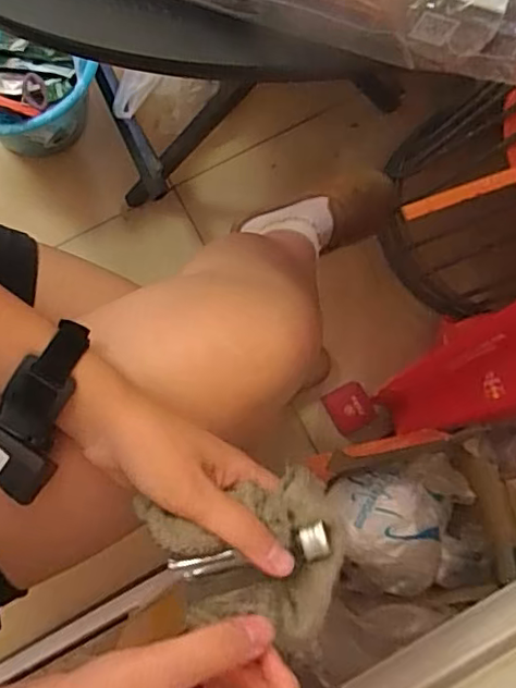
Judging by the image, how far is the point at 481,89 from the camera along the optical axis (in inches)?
39.24

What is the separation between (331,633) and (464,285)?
0.48 metres

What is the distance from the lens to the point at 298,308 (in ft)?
1.57

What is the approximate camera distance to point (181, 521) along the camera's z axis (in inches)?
15.16

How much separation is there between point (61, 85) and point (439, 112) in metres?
0.61

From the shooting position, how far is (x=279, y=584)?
1.295 feet

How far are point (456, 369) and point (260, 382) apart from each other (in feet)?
1.52

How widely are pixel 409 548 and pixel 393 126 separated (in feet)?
2.19

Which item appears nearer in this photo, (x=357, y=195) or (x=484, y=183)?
(x=484, y=183)

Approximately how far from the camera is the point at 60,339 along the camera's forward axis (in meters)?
0.38

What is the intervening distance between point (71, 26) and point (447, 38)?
0.680ft

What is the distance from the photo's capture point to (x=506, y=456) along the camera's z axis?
0.90 m

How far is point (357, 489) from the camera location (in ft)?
2.56

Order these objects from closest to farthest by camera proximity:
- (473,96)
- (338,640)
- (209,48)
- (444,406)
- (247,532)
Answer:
1. (209,48)
2. (247,532)
3. (338,640)
4. (444,406)
5. (473,96)

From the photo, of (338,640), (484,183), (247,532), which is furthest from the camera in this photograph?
(338,640)

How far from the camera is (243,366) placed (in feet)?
1.41

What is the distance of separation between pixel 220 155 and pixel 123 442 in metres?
0.79

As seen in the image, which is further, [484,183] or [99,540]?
[484,183]

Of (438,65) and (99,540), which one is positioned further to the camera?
(99,540)

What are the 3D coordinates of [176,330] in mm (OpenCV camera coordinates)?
(-56, -11, 437)

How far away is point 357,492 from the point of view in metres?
0.78

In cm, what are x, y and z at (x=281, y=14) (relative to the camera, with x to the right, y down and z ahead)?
(1.4, -18.2, 33.0)

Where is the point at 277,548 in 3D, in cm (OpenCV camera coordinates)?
(0.7, 10.5, 37.8)
